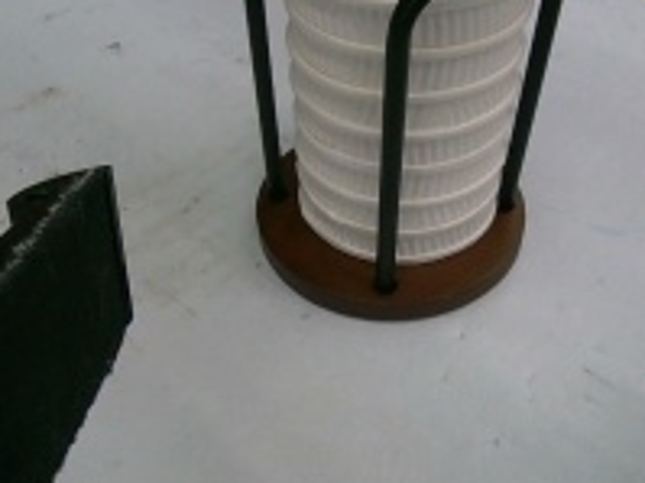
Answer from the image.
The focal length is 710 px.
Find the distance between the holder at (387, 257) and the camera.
Maybe 0.236 metres.
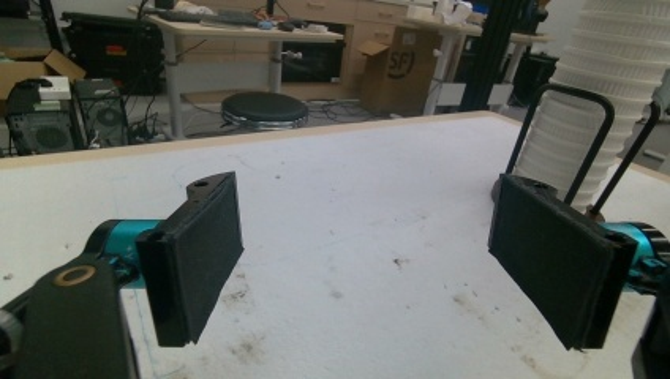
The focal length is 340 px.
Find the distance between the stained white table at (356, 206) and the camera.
Maybe 0.325 metres.
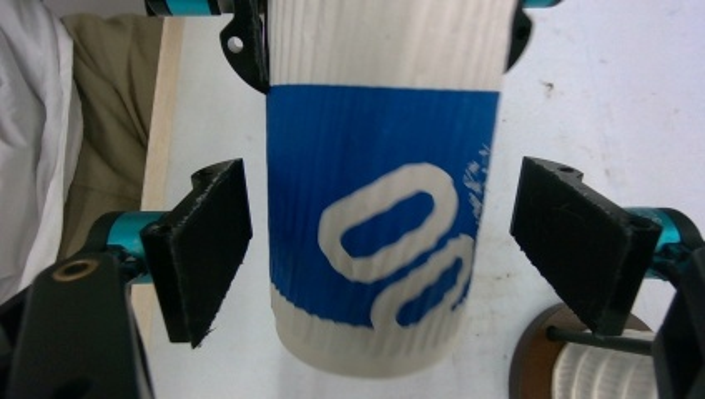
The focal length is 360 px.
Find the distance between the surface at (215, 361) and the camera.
Maybe 0.187 metres.
